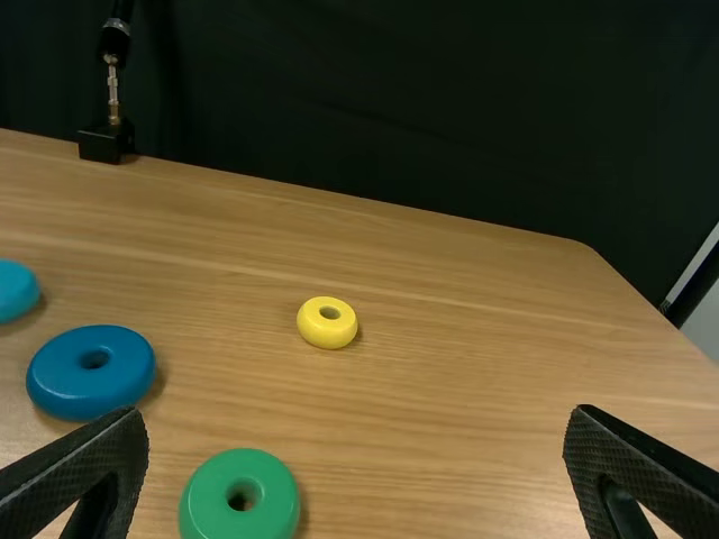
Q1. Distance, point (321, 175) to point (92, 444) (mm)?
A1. 644 millimetres

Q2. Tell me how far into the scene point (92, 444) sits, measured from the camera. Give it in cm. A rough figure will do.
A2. 8 centimetres

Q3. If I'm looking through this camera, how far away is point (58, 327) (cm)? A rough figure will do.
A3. 30 centimetres

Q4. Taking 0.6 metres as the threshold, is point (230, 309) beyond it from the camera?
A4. no

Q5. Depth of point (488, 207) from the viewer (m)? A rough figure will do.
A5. 0.73 metres

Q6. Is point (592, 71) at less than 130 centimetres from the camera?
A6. yes

